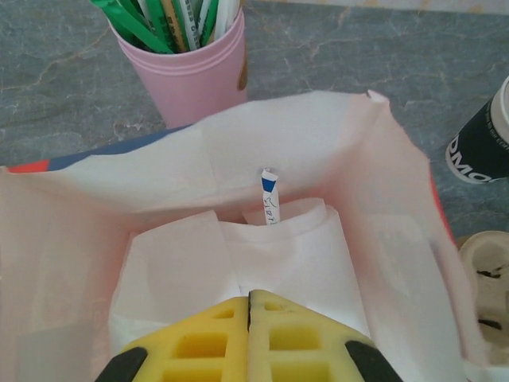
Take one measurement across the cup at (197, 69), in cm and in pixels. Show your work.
Physical span ≈ 9.6 cm
Opposite edges: (139, 77), (245, 64)
Apparent span = √((245 − 139)² + (77 − 64)²) = 107 px
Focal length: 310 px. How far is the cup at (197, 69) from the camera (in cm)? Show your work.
Distance = focal length × physical span / apparent span = 310 × 9.6 / 107 = 27.8 cm
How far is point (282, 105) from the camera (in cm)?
9.0
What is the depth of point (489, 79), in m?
0.394
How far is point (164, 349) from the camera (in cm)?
6.1
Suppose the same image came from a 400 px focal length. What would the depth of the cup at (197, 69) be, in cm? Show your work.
Distance = focal length × physical span / apparent span = 400 × 9.6 / 107 = 35.9 cm
